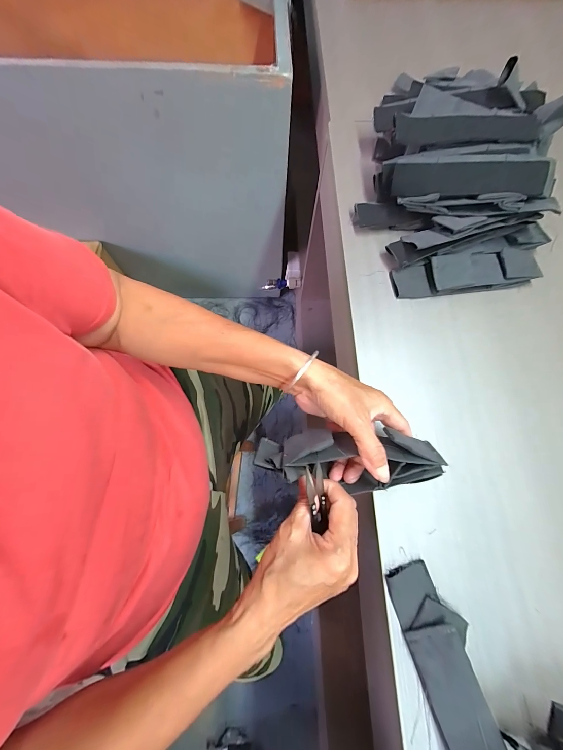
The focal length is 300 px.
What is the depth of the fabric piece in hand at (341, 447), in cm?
28.5
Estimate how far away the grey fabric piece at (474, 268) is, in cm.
40.2
